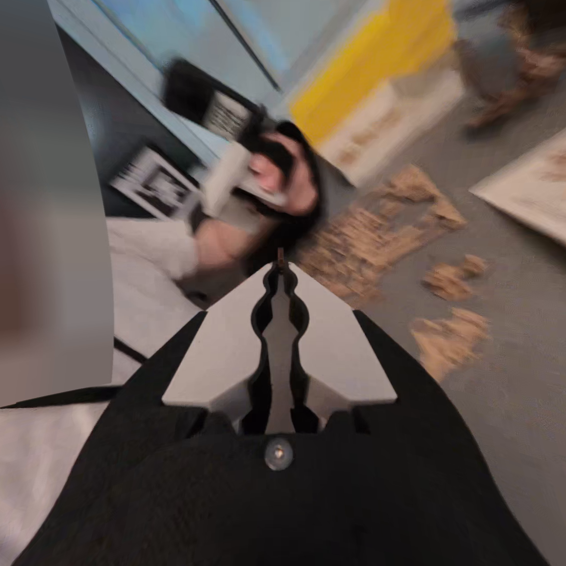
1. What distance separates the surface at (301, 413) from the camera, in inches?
8.5 in
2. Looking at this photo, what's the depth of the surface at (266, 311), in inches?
4.1 in
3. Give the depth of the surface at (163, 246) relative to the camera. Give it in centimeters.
41.4 cm
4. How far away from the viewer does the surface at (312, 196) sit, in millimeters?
256 mm
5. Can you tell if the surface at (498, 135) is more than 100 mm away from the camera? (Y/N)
Y
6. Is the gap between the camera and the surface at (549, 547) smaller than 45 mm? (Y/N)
N
